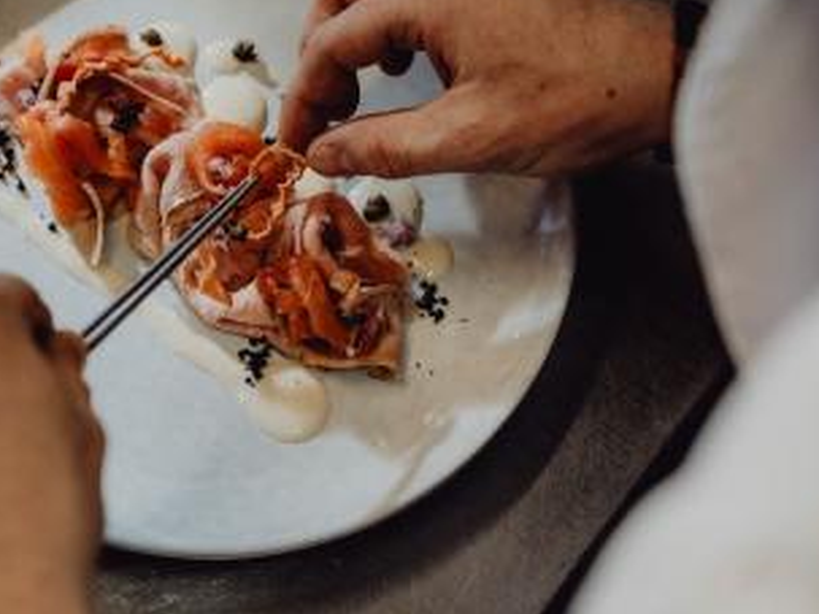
What distance separates the plated dish @ (171,363) from the camera?
a: 64.7 inches
b: 32.8 inches
c: 16.6 inches
b
Taking depth into account, what's the distance between the metal tweezers @ (163,266) and the plated dish @ (171,363)?
a: 1.8 inches
b: 1.2 inches
a
Give the depth of the metal tweezers relative to the camera.
a: 54.3 inches
b: 31.7 inches
b
Distance from camera to the spot at pixel (623,269): does it exceed 80 inches?
a: No
b: Yes
a
